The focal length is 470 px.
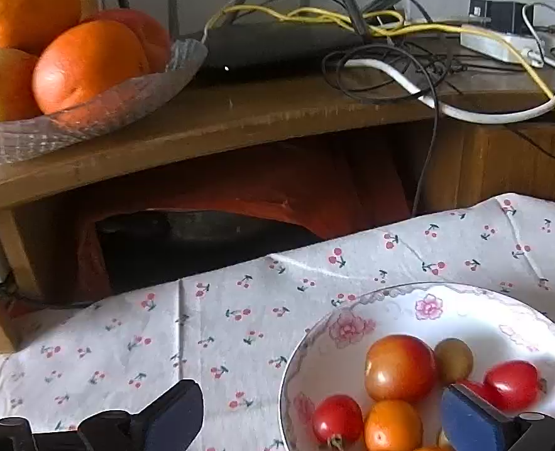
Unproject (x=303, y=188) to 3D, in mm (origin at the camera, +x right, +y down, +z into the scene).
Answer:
(23, -34, 432)

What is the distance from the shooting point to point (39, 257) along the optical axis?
0.38 m

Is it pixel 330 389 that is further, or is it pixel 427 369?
pixel 330 389

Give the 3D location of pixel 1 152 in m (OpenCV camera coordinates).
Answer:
(-0.185, -0.054, 0.274)

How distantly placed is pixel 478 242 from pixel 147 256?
303 mm

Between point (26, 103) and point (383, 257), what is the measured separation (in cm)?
30.0

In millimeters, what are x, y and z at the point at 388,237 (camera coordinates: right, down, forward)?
(90, 9, 378)

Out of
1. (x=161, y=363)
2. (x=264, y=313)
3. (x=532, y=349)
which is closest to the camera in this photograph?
(x=532, y=349)

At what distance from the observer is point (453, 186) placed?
0.44 metres

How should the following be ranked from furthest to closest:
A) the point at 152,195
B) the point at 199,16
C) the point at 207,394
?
1. the point at 199,16
2. the point at 152,195
3. the point at 207,394

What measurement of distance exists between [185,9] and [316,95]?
0.36 m

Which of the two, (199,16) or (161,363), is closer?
(161,363)

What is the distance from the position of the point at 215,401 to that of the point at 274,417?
0.04 meters

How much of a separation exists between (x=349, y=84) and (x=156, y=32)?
0.561 feet

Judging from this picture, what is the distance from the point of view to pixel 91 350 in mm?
335

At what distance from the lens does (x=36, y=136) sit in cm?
27.7

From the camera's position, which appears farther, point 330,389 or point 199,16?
point 199,16

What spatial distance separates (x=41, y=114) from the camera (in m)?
0.31

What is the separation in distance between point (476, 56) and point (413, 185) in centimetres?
17.8

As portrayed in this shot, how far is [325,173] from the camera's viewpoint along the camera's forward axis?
1.514ft

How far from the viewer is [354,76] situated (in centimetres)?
38.8

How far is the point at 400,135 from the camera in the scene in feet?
1.89

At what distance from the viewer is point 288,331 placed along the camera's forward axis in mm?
329
